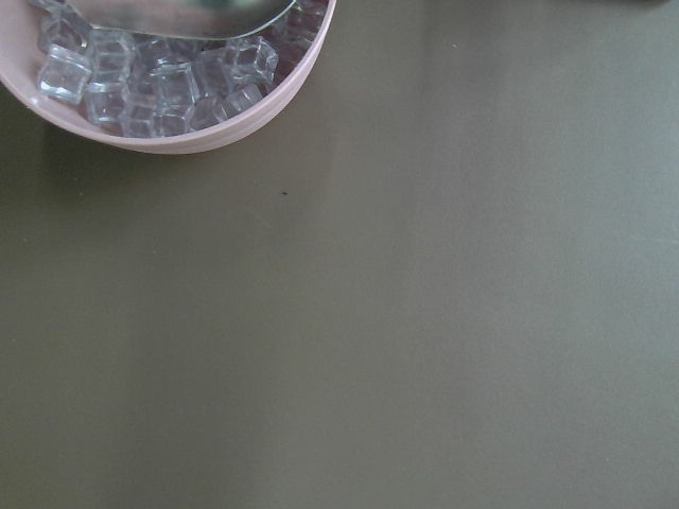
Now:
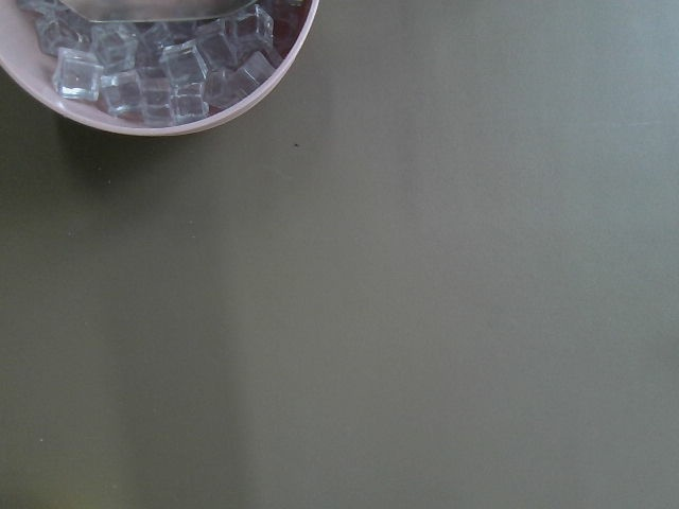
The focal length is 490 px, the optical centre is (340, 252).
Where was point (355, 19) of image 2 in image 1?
[373, 80]
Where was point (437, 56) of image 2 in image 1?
[452, 131]
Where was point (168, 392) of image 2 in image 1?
[79, 440]
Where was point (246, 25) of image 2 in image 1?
[246, 55]
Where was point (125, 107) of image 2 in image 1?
[109, 118]
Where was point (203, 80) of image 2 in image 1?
[192, 104]
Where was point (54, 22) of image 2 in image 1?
[57, 21]
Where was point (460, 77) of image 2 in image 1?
[473, 157]
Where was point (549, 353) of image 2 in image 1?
[530, 488]
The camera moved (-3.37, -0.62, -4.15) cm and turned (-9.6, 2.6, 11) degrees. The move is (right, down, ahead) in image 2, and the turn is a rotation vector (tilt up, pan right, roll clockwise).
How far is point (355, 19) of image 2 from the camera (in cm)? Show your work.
Same point in image 1: (373, 80)
Lens distortion: small
Corrected for the turn = (373, 80) rotated by (9.6, -2.6, -11) degrees = (308, -20)
Parallax in x = 308 - 355 = -47 px
Pixels from centre = 308 - 340 = -32 px
Depth = (focal length * move right - pixels from centre * move ahead) / parallax = (490 * (-3.37) - (-32) * (-4.15)) / (-47) = (-1651.3 - 132.8) / (-47) = -1784.1 / (-47) = 38.0 cm
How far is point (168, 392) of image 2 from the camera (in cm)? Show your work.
Same point in image 1: (79, 440)
Lens distortion: small
Corrected for the turn = (79, 440) rotated by (9.6, -2.6, -11) degrees = (98, 400)
Parallax in x = 98 - 168 = -70 px
Pixels from centre = 98 - 340 = -242 px
Depth = (focal length * move right - pixels from centre * move ahead) / parallax = (490 * (-3.37) - (-242) * (-4.15)) / (-70) = (-1651.3 - 1004.3) / (-70) = -2655.6 / (-70) = 37.9 cm
